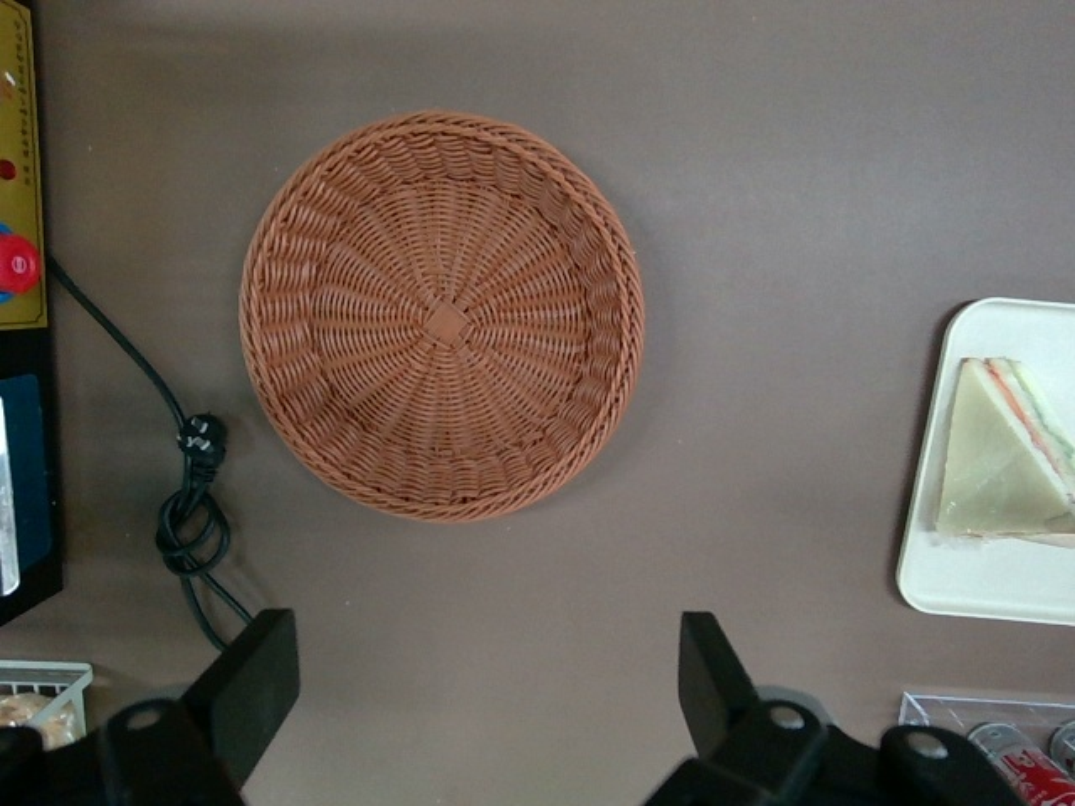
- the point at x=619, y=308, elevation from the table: 5.0 centimetres
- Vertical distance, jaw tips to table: 37.2 centimetres
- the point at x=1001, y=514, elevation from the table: 5.4 centimetres
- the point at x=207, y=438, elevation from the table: 2.4 centimetres
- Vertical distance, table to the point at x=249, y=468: 0.0 centimetres
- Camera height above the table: 52.2 centimetres
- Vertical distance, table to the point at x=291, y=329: 2.7 centimetres
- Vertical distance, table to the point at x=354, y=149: 4.8 centimetres
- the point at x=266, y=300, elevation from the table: 4.4 centimetres
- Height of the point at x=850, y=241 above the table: 0.0 centimetres
